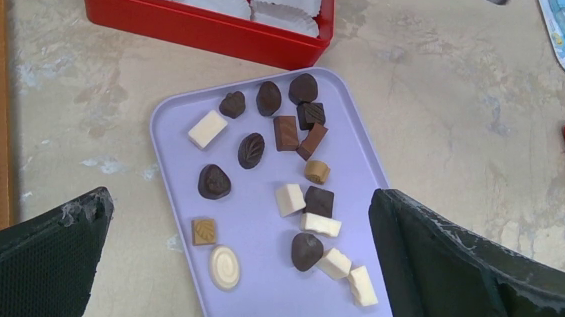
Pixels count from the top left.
[request] I'm about to grab the chocolate @ <214, 181>. How wide is it?
[reply] 0.03 m
[request] Along the viewing direction, how far away is the red box @ <132, 11>?
[reply] 0.41 m
[request] What distance separates the chocolate @ <214, 181> from the camera?
[reply] 0.39 m
